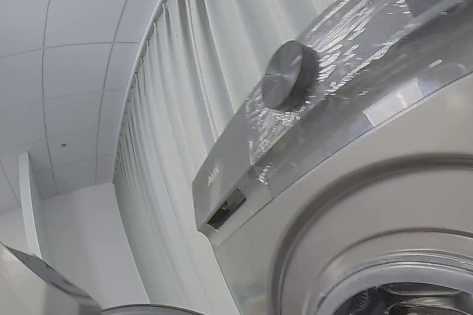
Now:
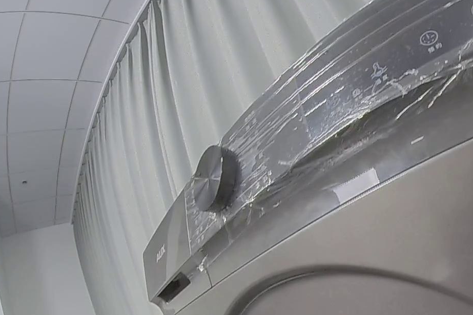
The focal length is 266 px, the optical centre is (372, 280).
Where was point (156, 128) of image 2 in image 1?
[197, 79]
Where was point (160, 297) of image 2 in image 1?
[209, 224]
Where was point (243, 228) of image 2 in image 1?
[317, 125]
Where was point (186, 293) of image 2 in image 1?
[240, 212]
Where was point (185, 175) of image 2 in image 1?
[229, 123]
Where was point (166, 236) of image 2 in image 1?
[220, 157]
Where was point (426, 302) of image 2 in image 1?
out of view
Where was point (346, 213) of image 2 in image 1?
[450, 95]
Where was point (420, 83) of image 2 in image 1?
out of view
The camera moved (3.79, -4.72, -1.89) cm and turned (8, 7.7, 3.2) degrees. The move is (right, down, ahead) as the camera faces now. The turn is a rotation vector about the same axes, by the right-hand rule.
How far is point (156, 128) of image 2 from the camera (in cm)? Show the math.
Same point in image 1: (197, 79)
Lens distortion: too large to triangulate
Depth by eye ≈ 105.1 cm
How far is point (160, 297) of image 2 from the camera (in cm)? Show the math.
Same point in image 1: (209, 224)
Lens distortion: too large to triangulate
Depth by eye ≈ 33.8 cm
